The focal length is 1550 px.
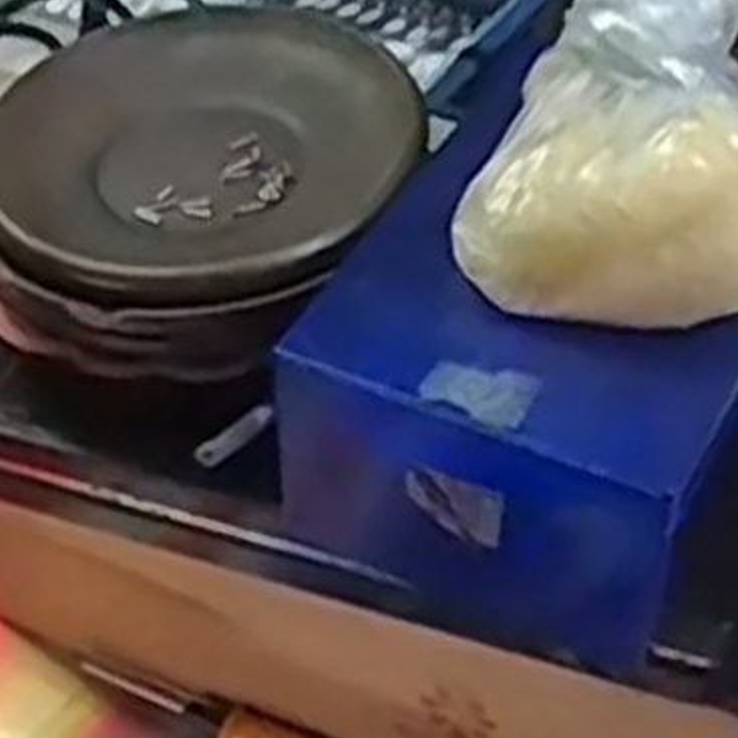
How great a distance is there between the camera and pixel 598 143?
0.321 metres

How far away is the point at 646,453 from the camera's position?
1.013 feet

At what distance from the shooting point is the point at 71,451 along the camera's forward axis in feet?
1.299

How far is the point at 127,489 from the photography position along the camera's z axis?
39.7 cm

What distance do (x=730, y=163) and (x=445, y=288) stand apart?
6.6 cm

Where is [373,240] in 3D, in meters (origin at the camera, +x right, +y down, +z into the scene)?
(0.001, -0.030, 0.362)

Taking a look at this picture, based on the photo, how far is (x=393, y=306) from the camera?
34.2cm

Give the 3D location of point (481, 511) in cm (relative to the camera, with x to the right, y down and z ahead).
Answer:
(2.4, 3.0, 33.2)

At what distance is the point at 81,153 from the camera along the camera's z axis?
16.23 inches

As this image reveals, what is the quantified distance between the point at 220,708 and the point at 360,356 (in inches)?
7.48

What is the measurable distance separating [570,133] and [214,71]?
13.7cm

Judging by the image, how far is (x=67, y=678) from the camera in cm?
49.4

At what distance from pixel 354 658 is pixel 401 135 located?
162mm

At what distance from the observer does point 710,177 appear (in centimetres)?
30.7

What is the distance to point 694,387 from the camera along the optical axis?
326 mm

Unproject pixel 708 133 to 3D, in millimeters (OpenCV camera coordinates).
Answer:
(64, -45, 307)

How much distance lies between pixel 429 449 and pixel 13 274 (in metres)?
0.116
